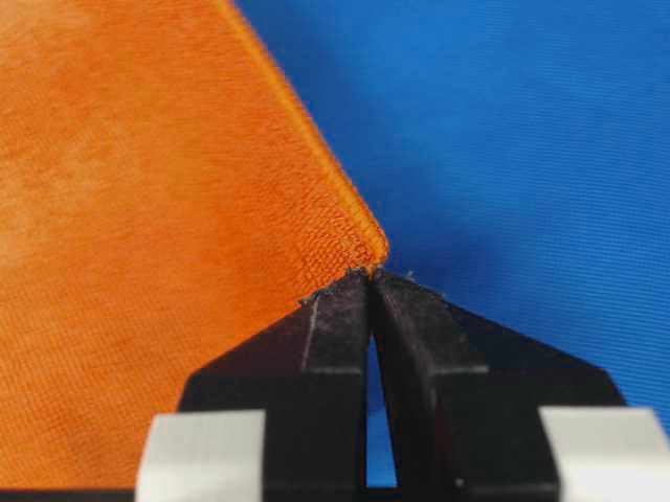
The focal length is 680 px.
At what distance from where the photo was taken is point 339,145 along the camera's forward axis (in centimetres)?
22.1

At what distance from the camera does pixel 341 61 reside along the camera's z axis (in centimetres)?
23.1

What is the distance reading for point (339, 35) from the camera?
0.768ft

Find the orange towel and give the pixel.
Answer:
(148, 231)
